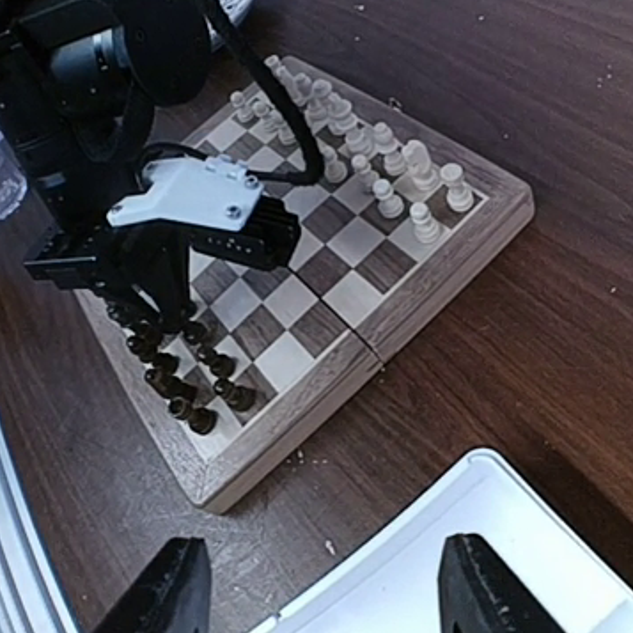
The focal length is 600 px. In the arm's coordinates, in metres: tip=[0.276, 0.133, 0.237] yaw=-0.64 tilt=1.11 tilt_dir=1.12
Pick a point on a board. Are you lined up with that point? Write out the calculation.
Board: pixel (309, 328)
Spot straight below the gripper: (485, 609)
Error right in the image ≈ -0.085 m
Error up in the image ≈ 0.173 m
Image right, in the arm's axes = (cos(yaw), sin(yaw)) = (cos(-0.64), sin(-0.64)) = (0.802, -0.597)
Image up, in the arm's axes = (-sin(yaw), cos(yaw)) = (0.597, 0.802)
Move = error right × image right + error up × image up = -0.085 × (0.802, -0.597) + 0.173 × (0.597, 0.802) = (0.035, 0.189) m
New position = tip + move = (0.276, 0.133) + (0.035, 0.189) = (0.311, 0.322) m
Length of the move = √(0.035² + 0.189²) = 0.192 m
Lined up (within 0.02 m)? 0.192 ≥ 0.02, so no
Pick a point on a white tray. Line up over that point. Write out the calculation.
White tray: pixel (367, 621)
Spot straight below the gripper: (485, 609)
Error right in the image ≈ -0.063 m
Error up in the image ≈ -0.001 m
Image right, in the arm's axes = (cos(yaw), sin(yaw)) = (cos(-0.64), sin(-0.64)) = (0.802, -0.597)
Image up, in the arm's axes = (-sin(yaw), cos(yaw)) = (0.597, 0.802)
Move = error right × image right + error up × image up = -0.063 × (0.802, -0.597) + (-0.001) × (0.597, 0.802) = (-0.051, 0.037) m
New position = tip + move = (0.276, 0.133) + (-0.051, 0.037) = (0.225, 0.170) m
Length of the move = √((-0.051)² + 0.037²) = 0.063 m
Lined up before moving (within 0.02 m)? 0.063 ≥ 0.02, so no
